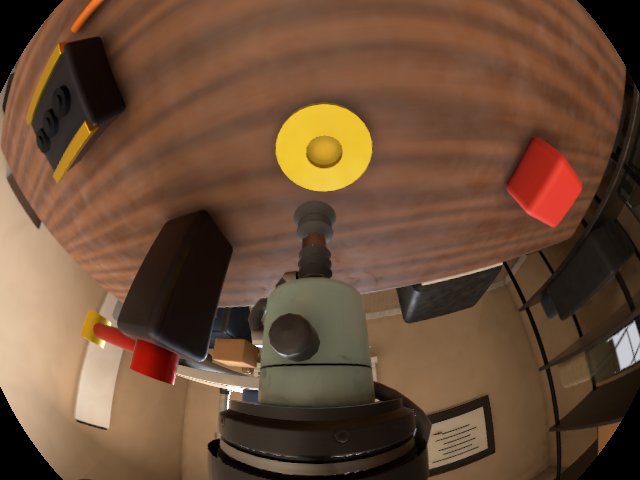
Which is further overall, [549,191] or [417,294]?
[417,294]

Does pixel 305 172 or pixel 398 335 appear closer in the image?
pixel 305 172

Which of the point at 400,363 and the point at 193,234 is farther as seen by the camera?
the point at 400,363

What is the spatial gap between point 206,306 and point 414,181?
28.9 centimetres

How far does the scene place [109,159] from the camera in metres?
0.177

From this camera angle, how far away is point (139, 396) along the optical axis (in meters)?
1.232

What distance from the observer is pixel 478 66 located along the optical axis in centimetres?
12.1

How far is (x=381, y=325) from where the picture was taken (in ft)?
7.213

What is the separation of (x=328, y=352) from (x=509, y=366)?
9.226ft

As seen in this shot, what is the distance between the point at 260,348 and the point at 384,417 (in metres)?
1.008

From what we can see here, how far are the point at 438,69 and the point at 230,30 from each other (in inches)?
7.74

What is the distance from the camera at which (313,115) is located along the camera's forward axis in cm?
16.8

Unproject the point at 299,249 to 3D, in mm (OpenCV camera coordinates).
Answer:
(-31, 14, 318)

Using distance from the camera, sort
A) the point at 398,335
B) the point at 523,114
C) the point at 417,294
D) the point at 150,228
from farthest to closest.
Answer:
the point at 398,335 > the point at 417,294 > the point at 150,228 > the point at 523,114

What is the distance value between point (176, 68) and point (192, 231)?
185mm

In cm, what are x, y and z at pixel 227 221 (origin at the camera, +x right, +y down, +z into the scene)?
(-12.8, -2.6, 27.4)

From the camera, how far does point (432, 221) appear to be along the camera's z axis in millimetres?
280

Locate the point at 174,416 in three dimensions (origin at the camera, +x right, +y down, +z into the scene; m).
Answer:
(-1.823, 2.211, 1.537)

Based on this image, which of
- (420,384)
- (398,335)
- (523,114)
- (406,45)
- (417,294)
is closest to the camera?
(406,45)

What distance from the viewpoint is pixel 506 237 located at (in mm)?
309

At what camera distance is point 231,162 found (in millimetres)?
211

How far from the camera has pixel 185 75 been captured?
133mm

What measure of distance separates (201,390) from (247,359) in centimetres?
164.9
